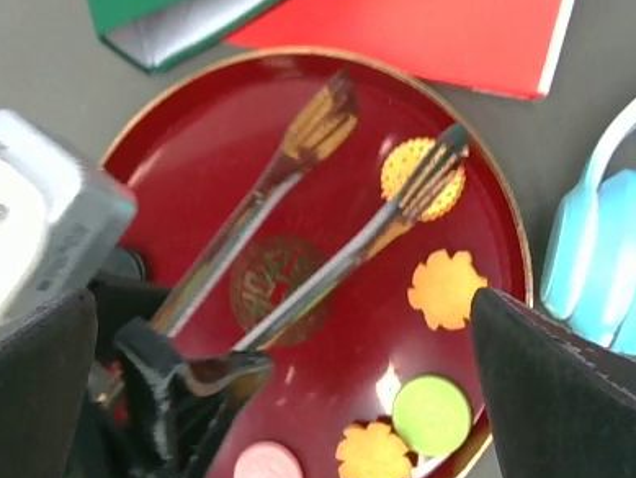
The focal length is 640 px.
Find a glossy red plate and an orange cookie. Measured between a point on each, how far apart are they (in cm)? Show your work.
Glossy red plate: pixel (197, 148), depth ≈ 44.1 cm
Orange cookie: pixel (371, 454), depth ≈ 36.0 cm
Difference in the image plane ≈ 21.2 cm
Depth difference = 44.1 − 36.0 = 8.1 cm
Total distance = √(difference in the image plane² + depth difference²) = √(21.2² + 8.1²) = 22.7 cm
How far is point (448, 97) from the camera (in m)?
0.393
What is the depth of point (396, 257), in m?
0.384
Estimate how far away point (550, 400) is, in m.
0.105
